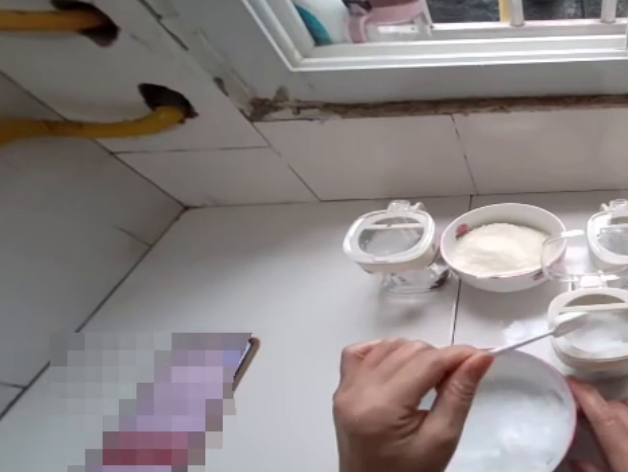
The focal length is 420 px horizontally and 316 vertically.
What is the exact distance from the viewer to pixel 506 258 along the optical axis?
0.376 m

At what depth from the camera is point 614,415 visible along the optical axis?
22.3 cm

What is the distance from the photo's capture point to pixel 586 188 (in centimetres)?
43.7

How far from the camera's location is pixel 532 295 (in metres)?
0.383

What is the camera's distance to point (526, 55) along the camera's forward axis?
36.6 cm

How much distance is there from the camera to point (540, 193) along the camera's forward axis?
0.469 m

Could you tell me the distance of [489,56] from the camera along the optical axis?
1.256 feet

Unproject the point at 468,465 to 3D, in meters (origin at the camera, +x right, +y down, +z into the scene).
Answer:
(0.092, 0.209, 0.284)

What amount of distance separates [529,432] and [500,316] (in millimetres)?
139

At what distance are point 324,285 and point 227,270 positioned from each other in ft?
0.372

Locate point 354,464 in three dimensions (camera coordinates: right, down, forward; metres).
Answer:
(0.017, 0.149, 0.232)

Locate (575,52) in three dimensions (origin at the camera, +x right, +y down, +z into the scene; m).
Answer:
(0.218, -0.235, 0.347)

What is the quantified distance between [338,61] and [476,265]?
29.9 cm

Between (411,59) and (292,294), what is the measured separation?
0.342 m

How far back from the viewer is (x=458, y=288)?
0.424m

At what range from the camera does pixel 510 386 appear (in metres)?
0.334
